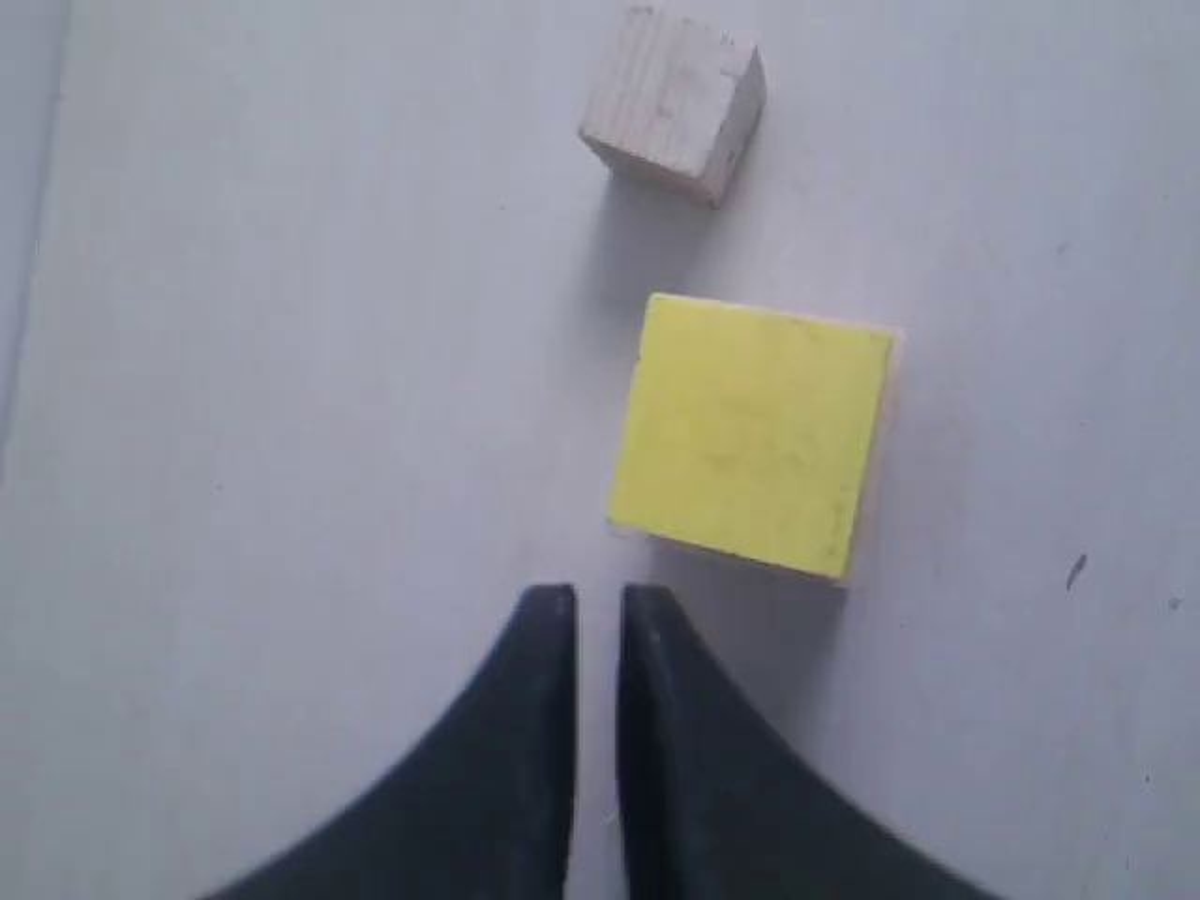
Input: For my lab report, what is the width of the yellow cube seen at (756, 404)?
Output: About 5.9cm
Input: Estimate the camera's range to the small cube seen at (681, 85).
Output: About 32.1cm
